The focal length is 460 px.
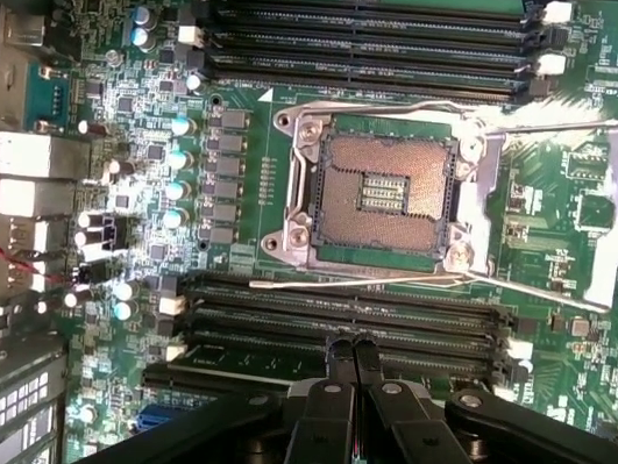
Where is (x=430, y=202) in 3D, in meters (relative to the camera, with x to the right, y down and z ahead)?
(0.053, -0.013, 0.198)

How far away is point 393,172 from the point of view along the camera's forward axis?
199 millimetres

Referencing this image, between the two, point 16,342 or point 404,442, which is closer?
point 404,442

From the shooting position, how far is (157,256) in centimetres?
21.6

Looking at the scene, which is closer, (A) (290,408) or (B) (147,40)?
(A) (290,408)

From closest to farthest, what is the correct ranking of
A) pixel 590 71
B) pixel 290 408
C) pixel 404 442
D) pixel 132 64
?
pixel 404 442 → pixel 290 408 → pixel 590 71 → pixel 132 64

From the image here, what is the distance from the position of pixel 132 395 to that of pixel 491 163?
19.7 cm

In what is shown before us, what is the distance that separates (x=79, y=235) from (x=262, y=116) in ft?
0.322

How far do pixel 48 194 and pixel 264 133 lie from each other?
98 millimetres

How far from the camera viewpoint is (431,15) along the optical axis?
7.54 inches

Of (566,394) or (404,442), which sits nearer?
(404,442)

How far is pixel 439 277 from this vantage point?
0.195 metres

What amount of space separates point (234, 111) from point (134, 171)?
2.18 inches

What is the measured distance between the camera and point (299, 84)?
201mm

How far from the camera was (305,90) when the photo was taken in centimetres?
20.3

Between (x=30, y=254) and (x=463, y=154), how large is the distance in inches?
7.79

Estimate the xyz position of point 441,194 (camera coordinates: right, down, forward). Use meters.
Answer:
(0.058, -0.016, 0.197)

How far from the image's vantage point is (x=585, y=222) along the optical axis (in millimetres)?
193

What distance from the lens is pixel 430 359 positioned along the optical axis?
203mm

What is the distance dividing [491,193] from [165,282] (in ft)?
0.477

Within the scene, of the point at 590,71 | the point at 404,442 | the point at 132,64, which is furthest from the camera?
the point at 132,64

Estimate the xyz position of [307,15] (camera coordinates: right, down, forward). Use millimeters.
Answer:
(0, -95, 198)

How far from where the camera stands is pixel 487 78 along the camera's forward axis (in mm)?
192
